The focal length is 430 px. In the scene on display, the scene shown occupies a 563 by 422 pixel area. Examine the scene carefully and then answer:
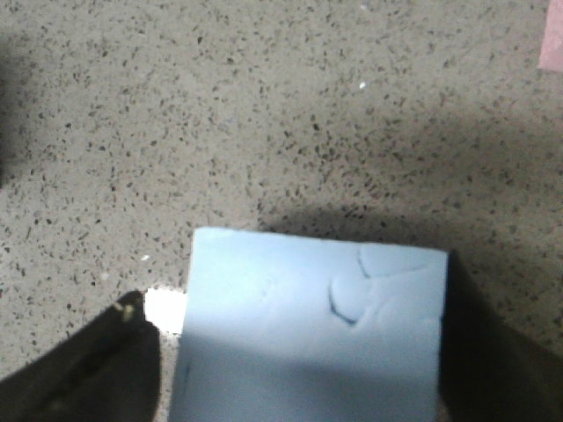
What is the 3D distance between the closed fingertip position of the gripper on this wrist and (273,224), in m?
0.052

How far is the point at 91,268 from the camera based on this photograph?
0.568 ft

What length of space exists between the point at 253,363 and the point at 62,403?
0.042m

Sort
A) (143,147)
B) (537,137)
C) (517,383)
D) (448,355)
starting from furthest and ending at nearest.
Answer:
(143,147)
(537,137)
(448,355)
(517,383)

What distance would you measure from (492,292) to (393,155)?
0.057 metres

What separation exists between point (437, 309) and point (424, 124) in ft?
0.273

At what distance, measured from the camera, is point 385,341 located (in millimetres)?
95

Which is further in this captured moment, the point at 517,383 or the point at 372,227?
the point at 372,227

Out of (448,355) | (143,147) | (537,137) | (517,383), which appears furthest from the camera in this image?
(143,147)

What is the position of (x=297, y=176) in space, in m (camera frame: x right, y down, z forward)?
(0.007, -0.009, 0.164)

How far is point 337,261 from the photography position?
0.099 meters

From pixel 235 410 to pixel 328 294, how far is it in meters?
0.033

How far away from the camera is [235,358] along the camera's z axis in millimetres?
100

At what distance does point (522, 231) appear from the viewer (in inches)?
5.82

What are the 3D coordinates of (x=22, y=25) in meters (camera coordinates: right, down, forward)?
(-0.114, -0.078, 0.194)

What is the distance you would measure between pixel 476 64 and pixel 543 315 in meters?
0.089

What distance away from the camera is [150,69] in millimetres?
180

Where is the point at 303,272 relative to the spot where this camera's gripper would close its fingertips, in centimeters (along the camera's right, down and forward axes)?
(0.3, -1.5, -1.6)

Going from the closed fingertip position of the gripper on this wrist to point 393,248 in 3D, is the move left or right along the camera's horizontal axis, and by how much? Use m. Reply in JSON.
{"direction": "right", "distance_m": 0.023}

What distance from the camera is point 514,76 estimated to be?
0.155 metres

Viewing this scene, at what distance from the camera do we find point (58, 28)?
19.1cm

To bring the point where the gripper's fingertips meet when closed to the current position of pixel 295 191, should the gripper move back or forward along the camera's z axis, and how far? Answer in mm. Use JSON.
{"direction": "forward", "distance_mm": 47}

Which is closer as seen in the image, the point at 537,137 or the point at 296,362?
the point at 296,362

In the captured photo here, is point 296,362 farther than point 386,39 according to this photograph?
No

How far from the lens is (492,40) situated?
0.158m

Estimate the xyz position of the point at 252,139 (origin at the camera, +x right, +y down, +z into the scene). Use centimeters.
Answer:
(-1.0, -2.4, 16.9)

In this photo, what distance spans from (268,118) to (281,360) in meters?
0.098
